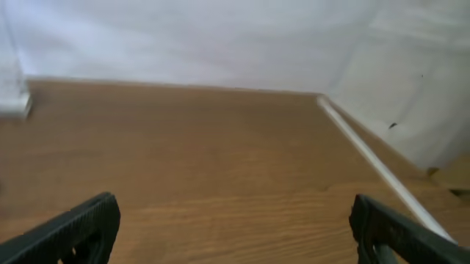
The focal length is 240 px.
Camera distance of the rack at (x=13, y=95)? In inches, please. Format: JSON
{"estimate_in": 14.2}
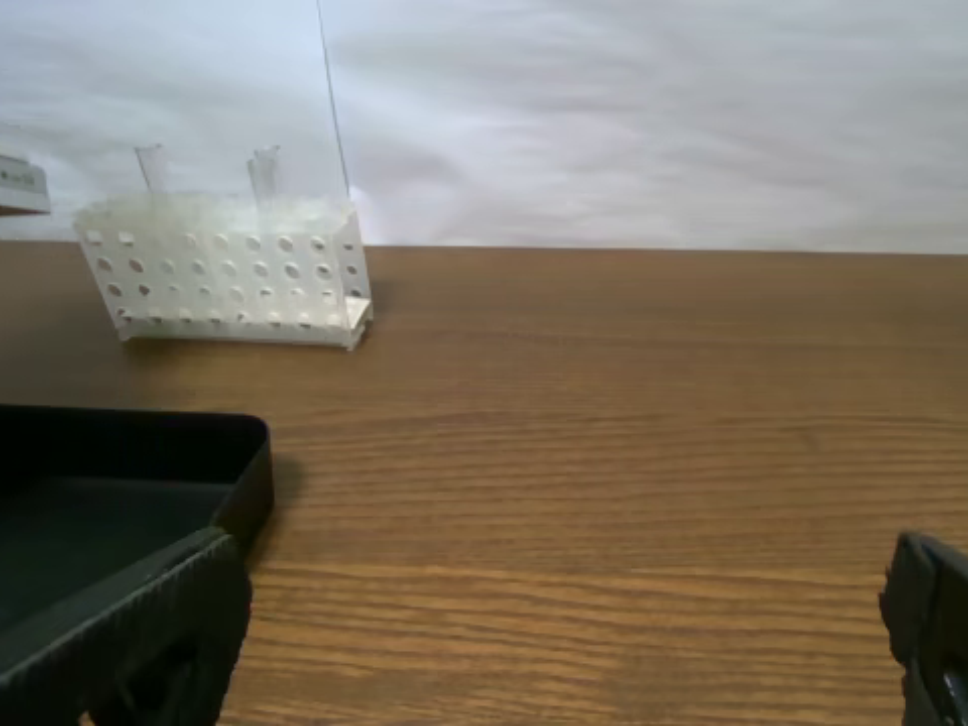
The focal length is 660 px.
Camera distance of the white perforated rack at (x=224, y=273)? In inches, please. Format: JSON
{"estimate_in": 17.5}
